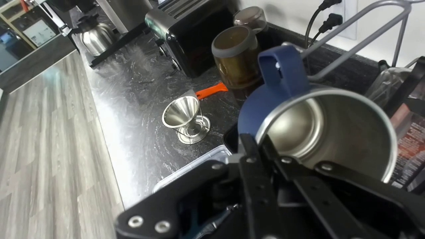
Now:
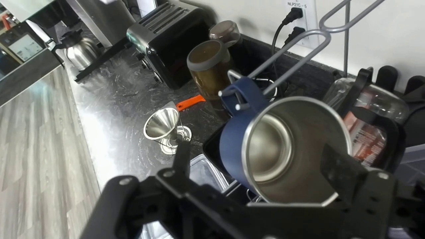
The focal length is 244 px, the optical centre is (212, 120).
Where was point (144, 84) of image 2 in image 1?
[160, 71]
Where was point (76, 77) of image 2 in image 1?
[91, 63]
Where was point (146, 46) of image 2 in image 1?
[166, 32]
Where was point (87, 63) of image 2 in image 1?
[103, 48]
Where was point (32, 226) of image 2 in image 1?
[43, 208]
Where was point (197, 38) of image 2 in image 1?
[216, 26]
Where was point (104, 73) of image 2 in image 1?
[120, 59]
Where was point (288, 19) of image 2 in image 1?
[325, 4]
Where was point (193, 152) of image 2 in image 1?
[212, 143]
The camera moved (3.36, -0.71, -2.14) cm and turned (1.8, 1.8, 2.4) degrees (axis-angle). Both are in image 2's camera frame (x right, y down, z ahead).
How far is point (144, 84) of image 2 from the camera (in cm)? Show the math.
In image 1: (160, 71)
Lens distortion: small
Without the rotation = (160, 71) rotated by (-1.8, -1.8, -2.4) degrees = (150, 81)
Disparity in x = 150 − 144 = 6 px, too small to triangulate
Depth by eye ≈ 96.5 cm
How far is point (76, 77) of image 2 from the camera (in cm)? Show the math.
In image 1: (91, 63)
Lens distortion: small
Without the rotation = (91, 63) rotated by (-1.8, -1.8, -2.4) degrees = (80, 75)
Disparity in x = 80 − 76 = 4 px, too small to triangulate
Depth by eye ≈ 125.1 cm
